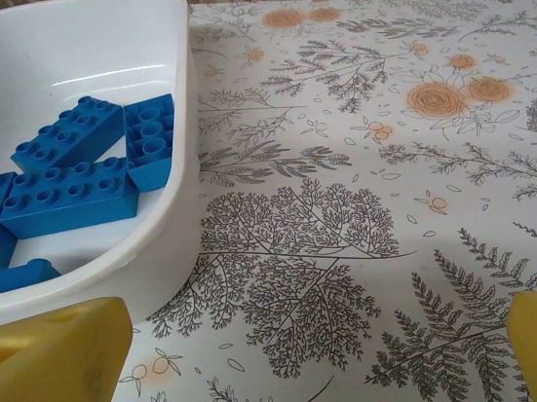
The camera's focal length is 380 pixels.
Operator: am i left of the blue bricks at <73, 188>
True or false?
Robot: false
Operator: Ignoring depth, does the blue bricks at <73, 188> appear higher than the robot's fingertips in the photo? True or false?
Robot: true
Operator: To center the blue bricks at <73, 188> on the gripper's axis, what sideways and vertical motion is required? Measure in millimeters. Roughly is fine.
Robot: left 131, then down 25
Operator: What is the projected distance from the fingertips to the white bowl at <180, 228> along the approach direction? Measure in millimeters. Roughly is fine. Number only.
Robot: 62
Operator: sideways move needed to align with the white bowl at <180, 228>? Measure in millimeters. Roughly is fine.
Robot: left 56
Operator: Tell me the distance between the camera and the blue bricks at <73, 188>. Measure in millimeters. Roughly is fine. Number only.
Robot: 204
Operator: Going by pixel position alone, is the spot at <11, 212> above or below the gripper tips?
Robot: above
